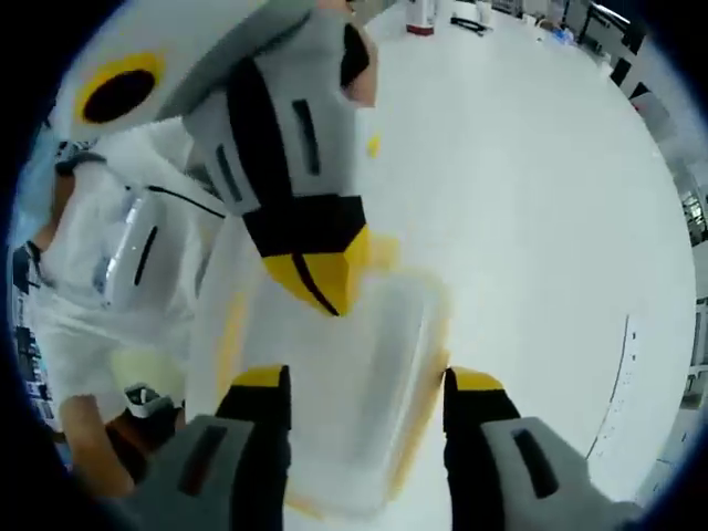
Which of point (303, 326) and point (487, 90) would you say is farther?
point (487, 90)

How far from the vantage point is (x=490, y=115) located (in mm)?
238

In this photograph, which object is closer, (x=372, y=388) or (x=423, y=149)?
(x=372, y=388)

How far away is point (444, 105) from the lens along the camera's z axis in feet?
0.816

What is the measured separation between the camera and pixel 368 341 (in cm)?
19.2

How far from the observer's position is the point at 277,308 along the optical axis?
0.683 feet

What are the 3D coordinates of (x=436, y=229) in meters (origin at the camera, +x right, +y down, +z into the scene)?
(0.065, -0.037, 0.208)

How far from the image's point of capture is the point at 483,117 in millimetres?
238

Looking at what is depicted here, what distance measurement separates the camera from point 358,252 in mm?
95

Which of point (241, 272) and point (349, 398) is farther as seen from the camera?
point (241, 272)

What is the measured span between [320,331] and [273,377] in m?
0.112

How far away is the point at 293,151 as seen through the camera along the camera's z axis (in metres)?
0.064

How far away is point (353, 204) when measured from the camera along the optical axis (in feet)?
0.256

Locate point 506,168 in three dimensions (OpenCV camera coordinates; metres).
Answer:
(0.161, -0.116, 0.216)

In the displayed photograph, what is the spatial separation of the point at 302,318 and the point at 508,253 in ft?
0.668

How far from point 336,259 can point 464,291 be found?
144 mm

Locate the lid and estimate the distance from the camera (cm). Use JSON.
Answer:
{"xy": [365, 365], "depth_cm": 18.7}

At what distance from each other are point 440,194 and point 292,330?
0.637 ft
